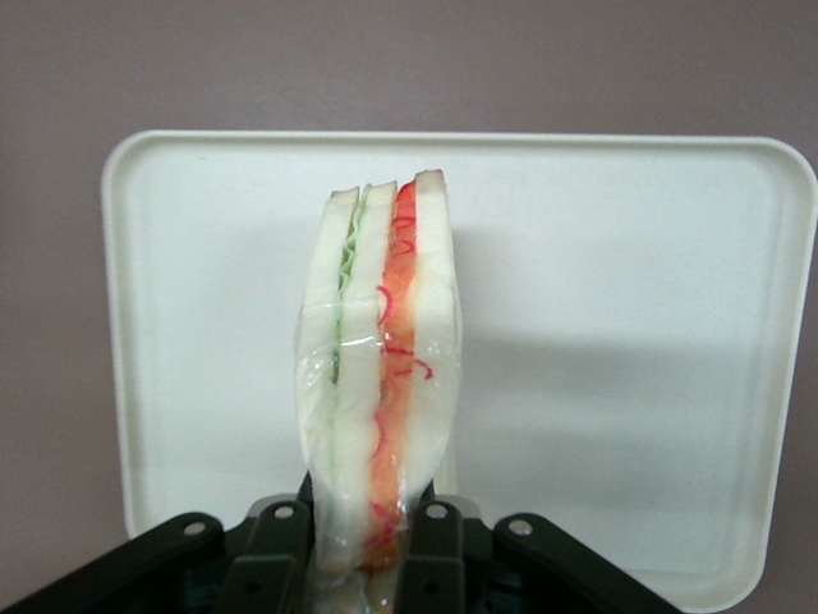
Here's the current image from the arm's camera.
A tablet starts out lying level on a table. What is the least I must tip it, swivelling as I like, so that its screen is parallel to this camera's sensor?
Around 9 degrees
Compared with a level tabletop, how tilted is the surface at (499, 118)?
Around 0 degrees
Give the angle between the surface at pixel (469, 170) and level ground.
Around 2 degrees
